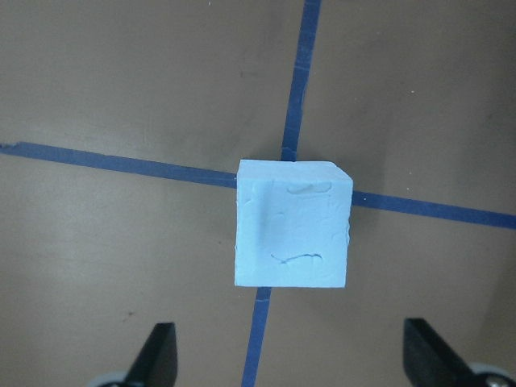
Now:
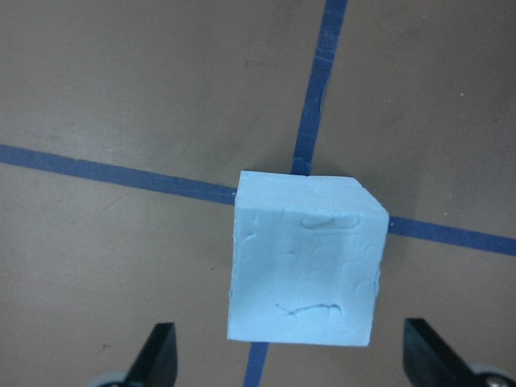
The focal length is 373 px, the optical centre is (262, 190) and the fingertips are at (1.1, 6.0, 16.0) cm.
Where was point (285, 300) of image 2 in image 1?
[278, 252]
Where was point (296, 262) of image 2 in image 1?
[285, 221]
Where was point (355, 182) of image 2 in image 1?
[331, 164]
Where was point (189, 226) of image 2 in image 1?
[199, 207]
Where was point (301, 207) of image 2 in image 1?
[287, 178]
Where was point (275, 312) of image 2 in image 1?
[271, 261]
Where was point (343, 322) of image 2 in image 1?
[323, 267]
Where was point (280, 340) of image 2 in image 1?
[276, 285]
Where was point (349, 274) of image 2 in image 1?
[326, 228]
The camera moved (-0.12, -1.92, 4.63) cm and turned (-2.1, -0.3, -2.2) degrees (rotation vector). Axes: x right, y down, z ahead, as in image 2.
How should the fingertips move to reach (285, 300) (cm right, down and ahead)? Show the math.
Same point in image 1: (278, 252)
Lens distortion: small
With the camera's turn undone = (278, 252) rotated by (2.1, 0.3, 2.2) degrees = (278, 239)
Shift in y = 239 − 300 = -61 px
Pixels from centre = 239 − 190 = 49 px
Depth = (focal length × move down − pixels from centre × move ahead) ÷ shift = (373 × (-1.92) − 49 × 4.63) ÷ (-61) = (-716.16 − 226.87) ÷ (-61) = -943.03 ÷ (-61) = 15.5 cm
Right of the camera = (x − centre x) × depth ÷ focal length = (285 − 262) × 15.5 ÷ 373 = 1.0 cm
Down from the camera = (y − centre y) × depth ÷ focal length = (300 − 190) × 15.5 ÷ 373 = 4.6 cm
Offset = (right, down, depth) − fingertips = (1.0, 4.6, 15.5) − (1.1, 6.0, 16.0) = (-0.1, -1.4, -0.5) cm
Would the fingertips close on that exact spot? maybe
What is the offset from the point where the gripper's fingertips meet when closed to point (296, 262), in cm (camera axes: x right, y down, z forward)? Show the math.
Same point in image 1: (285, 221)
Lens distortion: small
With the camera's turn undone = (285, 221) rotated by (2.1, 0.3, 2.2) degrees = (286, 208)
Shift in y = 208 − 262 = -54 px
Pixels from centre = 208 − 190 = 18 px
Depth = (focal length × move down − pixels from centre × move ahead) ÷ shift = (373 × (-1.92) − 18 × 4.63) ÷ (-54) = (-716.16 − 83.34) ÷ (-54) = -799.5 ÷ (-54) = 14.8 cm
Right of the camera = (x − centre x) × depth ÷ focal length = (296 − 262) × 14.8 ÷ 373 = 1.3 cm
Down from the camera = (y − centre y) × depth ÷ focal length = (262 − 190) × 14.8 ÷ 373 = 2.9 cm
Offset = (right, down, depth) − fingertips = (1.3, 2.9, 14.8) − (1.1, 6.0, 16.0) = (0.2, -3.1, -1.2) cm
Would the fingertips close on that exact spot? no
